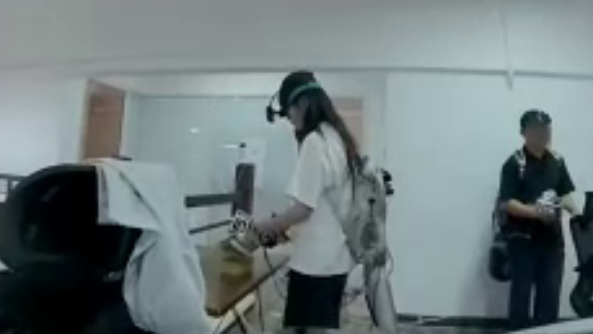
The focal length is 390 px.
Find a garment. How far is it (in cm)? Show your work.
Position in the image: (319, 182)
Edge pixels: (317, 130), (322, 275)
Span in pixels = √((322 − 317)² + (275 − 130)²) = 145 px
Actual span ≈ 59.5 cm
Distance from the camera = focal length × actual span / span in pixels = 390 × 59.5 / 145 = 160.0 cm
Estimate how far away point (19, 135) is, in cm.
431.0
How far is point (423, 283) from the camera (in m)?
3.21
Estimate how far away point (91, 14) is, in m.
4.06
